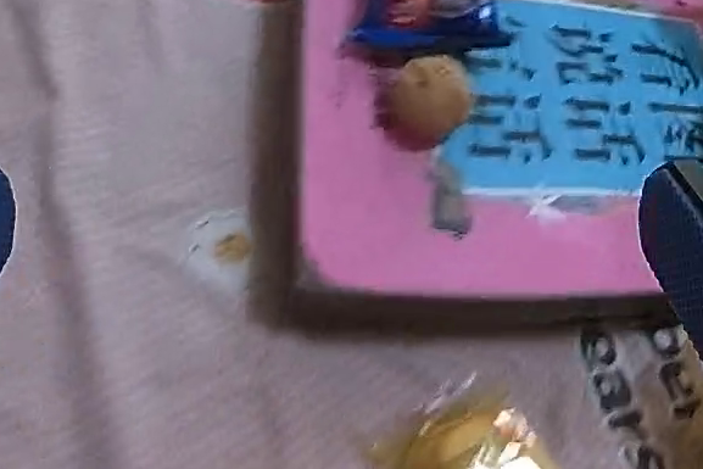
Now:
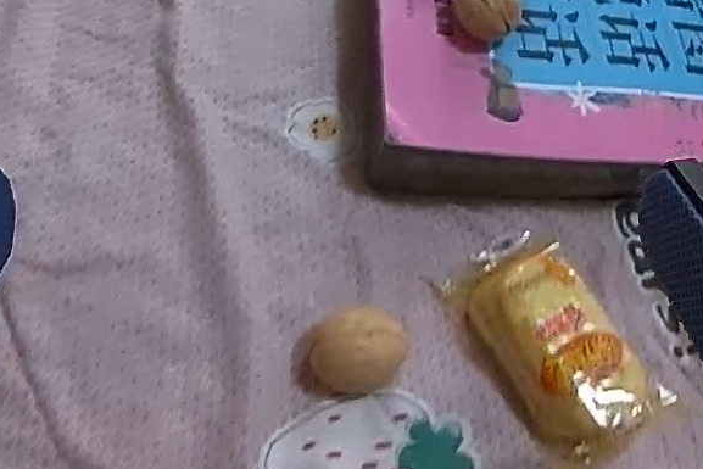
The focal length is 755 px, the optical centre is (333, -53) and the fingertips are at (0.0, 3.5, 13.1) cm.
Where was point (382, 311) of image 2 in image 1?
out of view
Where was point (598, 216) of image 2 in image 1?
[559, 345]
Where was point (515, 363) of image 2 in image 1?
out of view
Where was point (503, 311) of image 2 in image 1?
out of view
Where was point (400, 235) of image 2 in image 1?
[322, 382]
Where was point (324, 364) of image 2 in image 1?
out of view
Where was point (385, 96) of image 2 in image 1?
[307, 208]
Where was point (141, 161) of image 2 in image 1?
[16, 291]
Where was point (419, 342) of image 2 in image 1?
out of view
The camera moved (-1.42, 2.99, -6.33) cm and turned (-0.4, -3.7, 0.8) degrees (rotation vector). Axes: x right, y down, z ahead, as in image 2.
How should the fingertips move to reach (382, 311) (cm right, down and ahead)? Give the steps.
Same point in image 1: out of view, so can't triangulate
Depth: about 26.4 cm
Right of the camera: about 1.9 cm
Down from the camera: about 13.9 cm
Offset = (right, down, depth) - fingertips = (1.9, 13.9, 26.4) - (0.0, 3.5, 13.1) = (1.9, 10.4, 13.3) cm
Between the fingers? no
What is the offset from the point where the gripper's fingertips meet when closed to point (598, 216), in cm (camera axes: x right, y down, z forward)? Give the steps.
Same point in image 1: (559, 345)
Lens distortion: too large to triangulate
Depth: about 31.1 cm
Right of the camera: about 12.0 cm
Down from the camera: about 12.2 cm
Offset = (right, down, depth) - fingertips = (12.0, 12.2, 31.1) - (0.0, 3.5, 13.1) = (12.0, 8.7, 18.0) cm
Between the fingers? no
